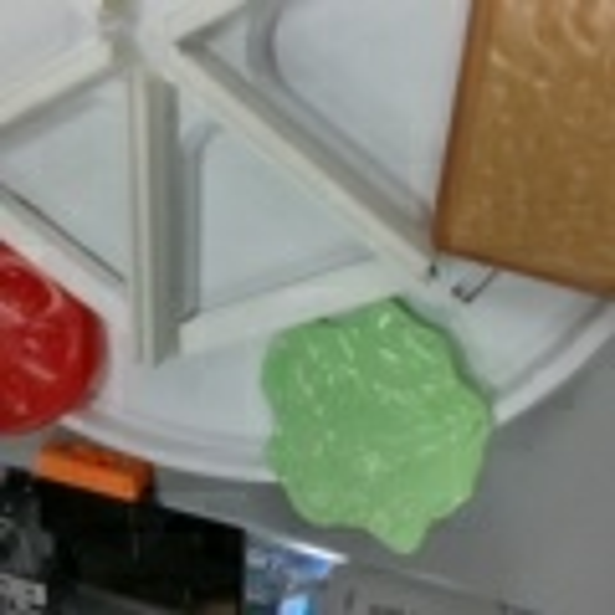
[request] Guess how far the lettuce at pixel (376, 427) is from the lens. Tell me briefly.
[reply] Close to 0.222 m.
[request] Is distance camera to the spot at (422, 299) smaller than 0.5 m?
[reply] Yes
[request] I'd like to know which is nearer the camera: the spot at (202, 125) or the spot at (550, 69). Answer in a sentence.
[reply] The spot at (550, 69) is the nearer one.
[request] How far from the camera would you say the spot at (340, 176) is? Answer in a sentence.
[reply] It's roughly 0.188 m from the lens.
